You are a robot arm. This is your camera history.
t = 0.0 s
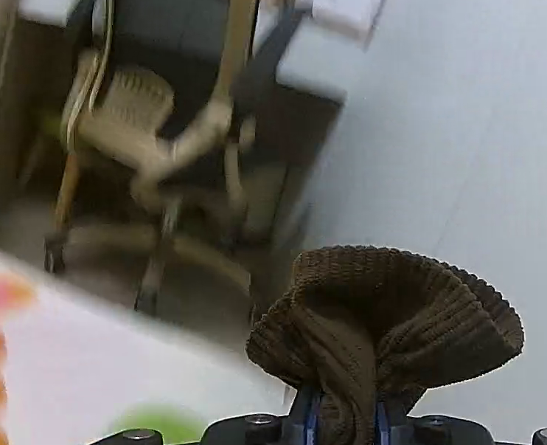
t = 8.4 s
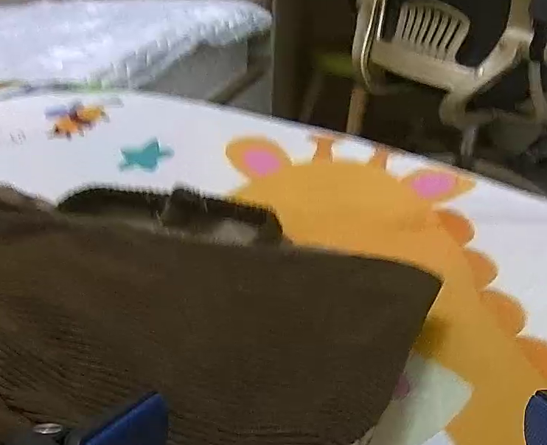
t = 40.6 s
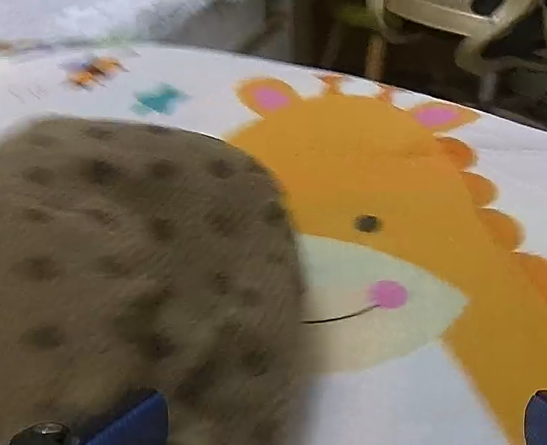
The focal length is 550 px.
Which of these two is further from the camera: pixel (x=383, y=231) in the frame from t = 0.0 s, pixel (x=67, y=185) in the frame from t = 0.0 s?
pixel (x=67, y=185) in the frame from t = 0.0 s
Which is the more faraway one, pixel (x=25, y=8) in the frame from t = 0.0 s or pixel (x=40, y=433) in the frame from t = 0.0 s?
pixel (x=25, y=8) in the frame from t = 0.0 s
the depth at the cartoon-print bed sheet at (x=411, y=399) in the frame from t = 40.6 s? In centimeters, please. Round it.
18 centimeters
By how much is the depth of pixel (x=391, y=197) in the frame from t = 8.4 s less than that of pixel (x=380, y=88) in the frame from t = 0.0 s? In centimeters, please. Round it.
83 centimeters
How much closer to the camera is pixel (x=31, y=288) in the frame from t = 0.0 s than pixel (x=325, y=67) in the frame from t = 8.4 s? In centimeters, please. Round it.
128 centimeters
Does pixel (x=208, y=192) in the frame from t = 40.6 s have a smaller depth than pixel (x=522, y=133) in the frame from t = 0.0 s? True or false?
true
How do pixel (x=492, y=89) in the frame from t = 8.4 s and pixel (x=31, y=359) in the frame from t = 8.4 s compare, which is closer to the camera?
pixel (x=31, y=359) in the frame from t = 8.4 s
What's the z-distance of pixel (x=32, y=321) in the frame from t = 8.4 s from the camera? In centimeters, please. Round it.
20 centimeters
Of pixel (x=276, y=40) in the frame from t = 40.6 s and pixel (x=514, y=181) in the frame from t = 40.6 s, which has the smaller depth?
pixel (x=514, y=181) in the frame from t = 40.6 s
